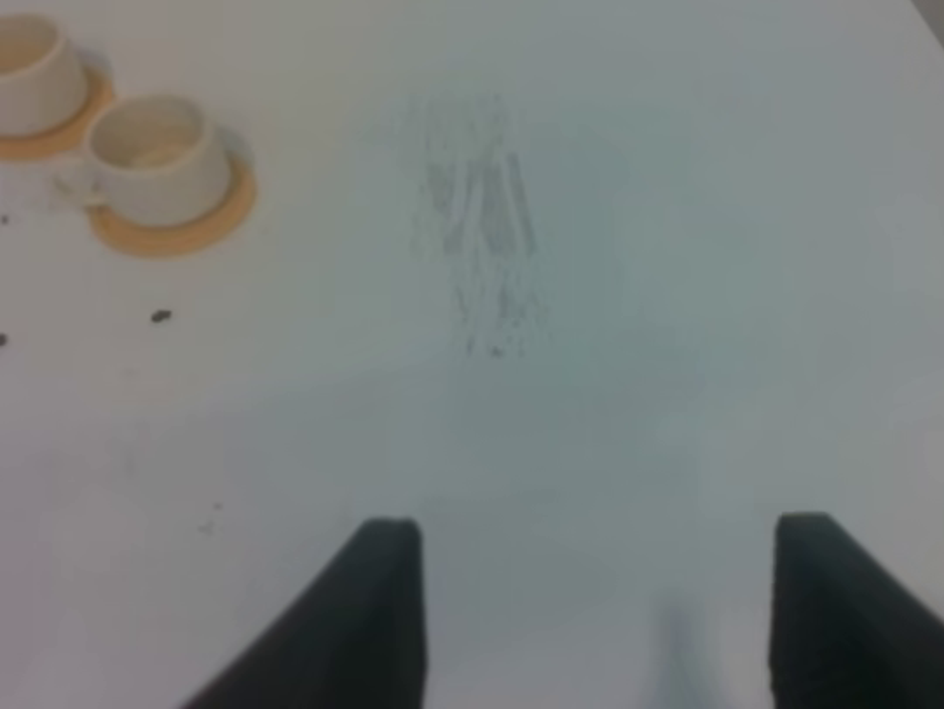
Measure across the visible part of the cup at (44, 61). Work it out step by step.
Physical span ~ 5.6 cm
Endpoints: (44, 18), (44, 131)
Span in pixels = 131 - 18 = 113 px
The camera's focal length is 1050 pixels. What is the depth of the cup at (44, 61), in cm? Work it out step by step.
Depth = focal length * physical span / span in pixels = 1050 * 5.6 / 113 = 52.0 cm
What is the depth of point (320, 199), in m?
0.50
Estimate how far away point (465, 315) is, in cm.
45.5
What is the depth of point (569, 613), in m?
0.37
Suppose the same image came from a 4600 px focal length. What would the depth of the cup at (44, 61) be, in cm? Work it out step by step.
Depth = focal length * physical span / span in pixels = 4600 * 5.6 / 113 = 228.0 cm
